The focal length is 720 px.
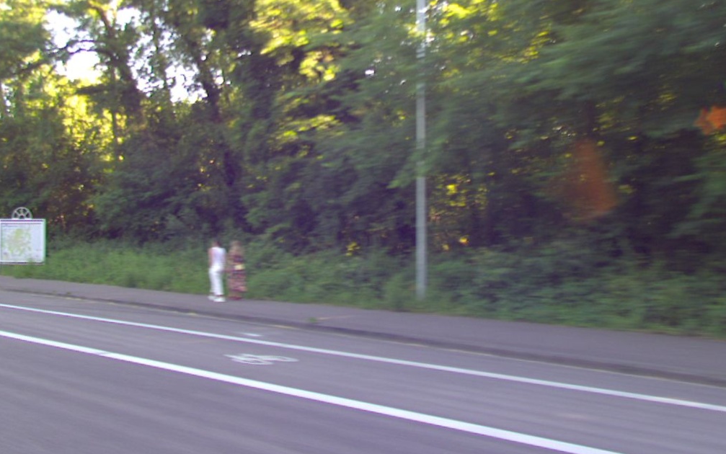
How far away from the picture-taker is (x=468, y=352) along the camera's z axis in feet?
36.6

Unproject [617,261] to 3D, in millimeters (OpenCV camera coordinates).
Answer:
(4895, 646, 14589)

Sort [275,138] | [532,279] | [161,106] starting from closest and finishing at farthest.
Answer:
[532,279] < [275,138] < [161,106]

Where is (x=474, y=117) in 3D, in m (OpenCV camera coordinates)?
(2.29, -2.24, 15.40)

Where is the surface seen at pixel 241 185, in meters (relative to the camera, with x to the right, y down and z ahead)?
(-5.71, -1.87, 33.19)

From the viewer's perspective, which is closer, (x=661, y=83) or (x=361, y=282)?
(x=661, y=83)

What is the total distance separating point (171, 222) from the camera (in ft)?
102

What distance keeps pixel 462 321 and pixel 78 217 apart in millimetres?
29248

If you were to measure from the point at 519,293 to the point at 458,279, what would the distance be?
6.82ft

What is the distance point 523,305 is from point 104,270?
17371mm

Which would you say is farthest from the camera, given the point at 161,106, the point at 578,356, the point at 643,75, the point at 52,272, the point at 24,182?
the point at 24,182

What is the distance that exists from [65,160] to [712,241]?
33.5 metres

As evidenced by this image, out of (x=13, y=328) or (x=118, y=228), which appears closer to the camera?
(x=13, y=328)

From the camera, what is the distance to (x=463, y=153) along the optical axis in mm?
15980

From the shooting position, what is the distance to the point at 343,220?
22009 millimetres

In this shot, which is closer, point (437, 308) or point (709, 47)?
point (709, 47)

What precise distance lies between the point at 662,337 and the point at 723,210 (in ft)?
8.50

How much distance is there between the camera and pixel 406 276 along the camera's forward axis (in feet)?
57.2

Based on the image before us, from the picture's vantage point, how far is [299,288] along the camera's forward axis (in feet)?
62.0

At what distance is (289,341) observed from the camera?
12014mm

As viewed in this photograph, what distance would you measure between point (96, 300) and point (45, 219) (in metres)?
19.4

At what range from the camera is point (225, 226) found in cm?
3023

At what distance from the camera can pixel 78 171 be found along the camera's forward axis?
39.6 metres
